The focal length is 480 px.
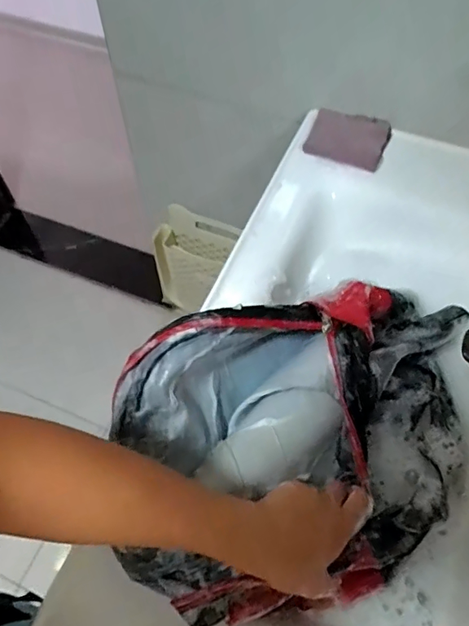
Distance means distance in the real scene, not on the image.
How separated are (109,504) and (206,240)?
0.925 meters

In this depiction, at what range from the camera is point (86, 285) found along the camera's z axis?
1580mm

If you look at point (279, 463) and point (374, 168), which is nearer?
point (279, 463)

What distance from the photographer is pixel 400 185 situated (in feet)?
2.303

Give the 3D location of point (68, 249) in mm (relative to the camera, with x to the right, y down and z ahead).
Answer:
(-582, -222, 1676)

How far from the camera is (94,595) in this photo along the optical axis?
41.4 cm

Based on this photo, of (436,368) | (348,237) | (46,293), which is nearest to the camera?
(436,368)

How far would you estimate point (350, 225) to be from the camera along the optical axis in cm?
70.8

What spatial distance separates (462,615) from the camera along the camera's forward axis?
0.465 meters

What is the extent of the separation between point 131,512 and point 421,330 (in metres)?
0.408

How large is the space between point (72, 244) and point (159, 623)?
4.696ft

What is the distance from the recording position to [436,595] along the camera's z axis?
1.557 ft

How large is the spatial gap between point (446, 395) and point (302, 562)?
0.277 m

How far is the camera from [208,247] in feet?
3.931

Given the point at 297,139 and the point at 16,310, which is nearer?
the point at 297,139

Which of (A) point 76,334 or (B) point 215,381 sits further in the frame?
(A) point 76,334

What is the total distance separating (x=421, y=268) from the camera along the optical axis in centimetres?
67.8

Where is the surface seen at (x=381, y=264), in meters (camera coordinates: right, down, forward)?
(0.214, -0.070, 0.694)

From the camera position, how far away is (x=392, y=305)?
1.822ft

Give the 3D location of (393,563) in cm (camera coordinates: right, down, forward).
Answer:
(16.1, 25.4, 48.4)

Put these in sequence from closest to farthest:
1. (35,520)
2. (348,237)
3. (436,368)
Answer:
1. (35,520)
2. (436,368)
3. (348,237)

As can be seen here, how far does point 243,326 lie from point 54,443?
8.85 inches

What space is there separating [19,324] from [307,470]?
4.574 feet
